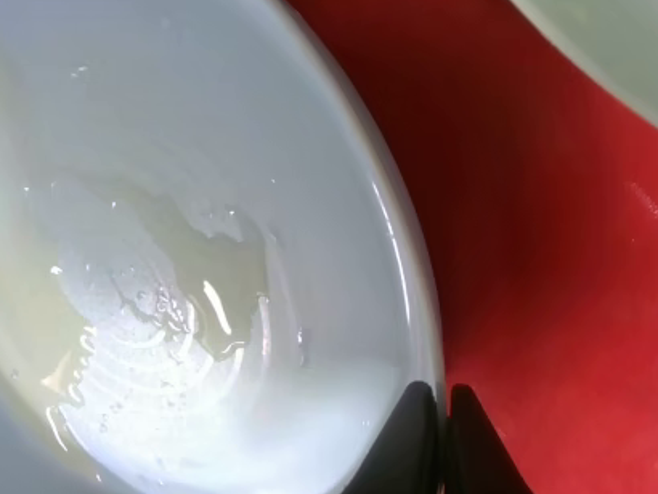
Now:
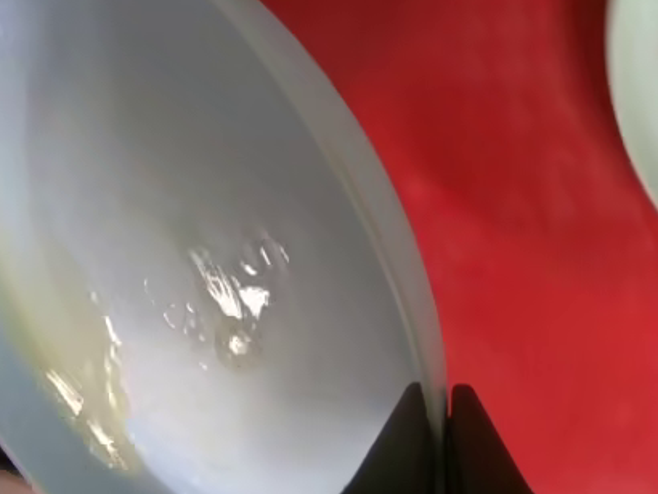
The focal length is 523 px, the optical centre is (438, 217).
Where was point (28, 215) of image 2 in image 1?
out of view
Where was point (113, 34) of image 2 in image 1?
out of view
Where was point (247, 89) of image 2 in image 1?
out of view
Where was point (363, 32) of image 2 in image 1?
out of view
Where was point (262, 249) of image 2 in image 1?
moved
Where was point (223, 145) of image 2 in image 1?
out of view
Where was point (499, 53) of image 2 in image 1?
out of view
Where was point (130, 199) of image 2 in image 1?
out of view
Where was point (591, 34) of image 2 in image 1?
out of view
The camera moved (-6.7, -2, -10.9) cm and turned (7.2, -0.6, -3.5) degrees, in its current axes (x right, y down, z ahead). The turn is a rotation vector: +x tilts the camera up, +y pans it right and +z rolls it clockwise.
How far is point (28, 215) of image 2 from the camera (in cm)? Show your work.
In image 1: out of view, so can't triangulate
Estimated depth: about 14.3 cm
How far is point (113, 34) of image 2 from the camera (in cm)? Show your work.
In image 1: out of view, so can't triangulate
Estimated depth: about 11.2 cm
